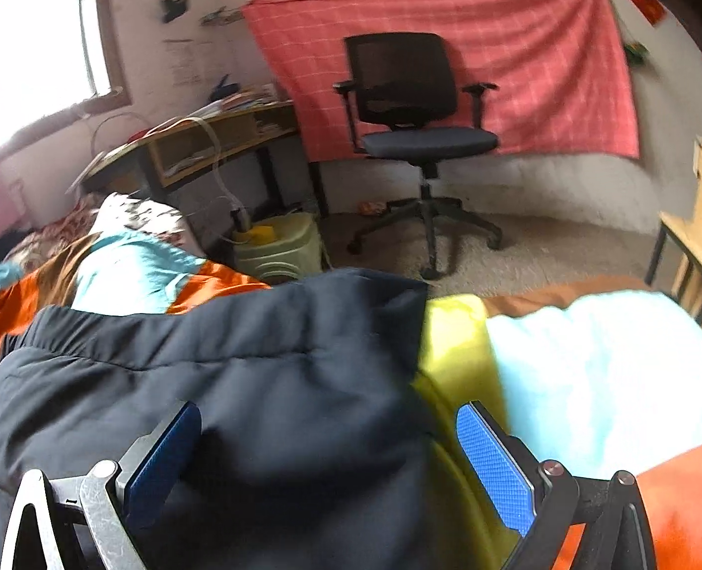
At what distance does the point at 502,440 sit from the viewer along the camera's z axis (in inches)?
3.10

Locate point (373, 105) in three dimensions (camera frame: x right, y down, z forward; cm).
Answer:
(10.7, -77.5, 115.2)

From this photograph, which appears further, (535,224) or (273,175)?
(273,175)

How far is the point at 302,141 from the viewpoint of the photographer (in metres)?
1.508

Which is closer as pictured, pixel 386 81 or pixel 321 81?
pixel 386 81

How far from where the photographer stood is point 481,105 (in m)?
1.008

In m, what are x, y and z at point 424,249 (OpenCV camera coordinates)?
(0.320, -0.159, 1.306)

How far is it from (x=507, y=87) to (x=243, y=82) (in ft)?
4.297

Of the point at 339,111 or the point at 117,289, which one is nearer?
the point at 117,289

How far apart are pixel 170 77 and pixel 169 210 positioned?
3.137ft

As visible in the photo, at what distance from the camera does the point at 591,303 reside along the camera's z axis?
0.742 feet

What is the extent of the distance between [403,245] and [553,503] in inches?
52.75

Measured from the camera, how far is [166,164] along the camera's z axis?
65.9cm

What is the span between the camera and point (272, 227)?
82.6 cm

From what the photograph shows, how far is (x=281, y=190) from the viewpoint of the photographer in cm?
172.8

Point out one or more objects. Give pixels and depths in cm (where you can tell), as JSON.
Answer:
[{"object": "black office chair", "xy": [414, 135], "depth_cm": 103.2}, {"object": "wooden table", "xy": [697, 229]}, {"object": "red checked cloth", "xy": [533, 70]}, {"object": "cluttered desk", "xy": [206, 140], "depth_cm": 78.7}, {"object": "pale green bin", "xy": [280, 249], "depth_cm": 80.1}]

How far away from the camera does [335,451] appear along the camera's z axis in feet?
0.333

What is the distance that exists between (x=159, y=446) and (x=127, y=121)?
1.251m
